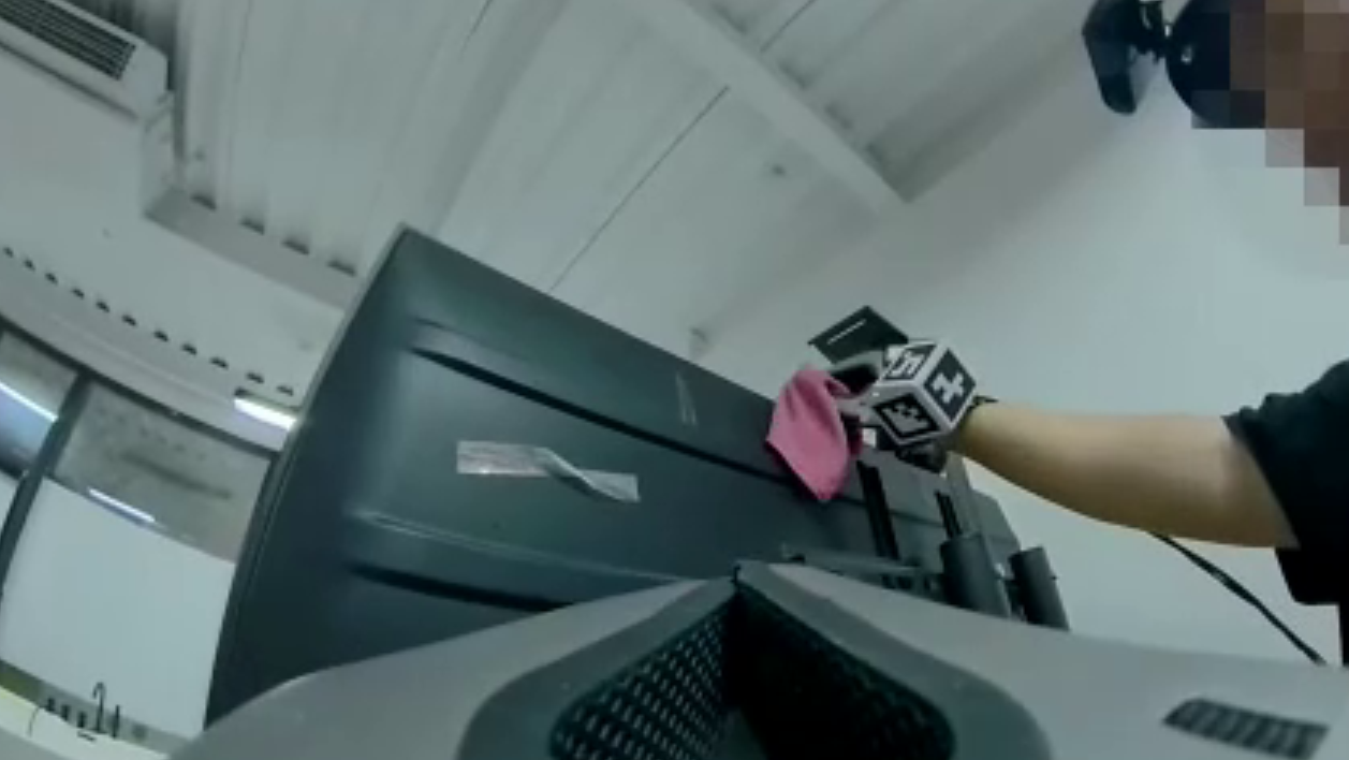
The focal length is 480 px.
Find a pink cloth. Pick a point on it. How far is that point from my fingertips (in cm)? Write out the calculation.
Where the fingertips would meet: pixel (764, 563), depth: about 11.0 cm
Pink cloth: pixel (816, 446), depth: about 50.6 cm
Ahead = object depth - fingertip depth = 50.6 - 11.0 = 39.6 cm
Right of the fingertips: about 8.3 cm
Down from the fingertips: about 5.9 cm
Total distance = sqrt(ahead^2 + right^2 + down^2) = sqrt(39.6^2 + 8.3^2 + 5.9^2) = 40.9 cm
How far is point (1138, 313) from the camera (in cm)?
95.0
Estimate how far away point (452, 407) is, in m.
0.281
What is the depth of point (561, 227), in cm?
180.5
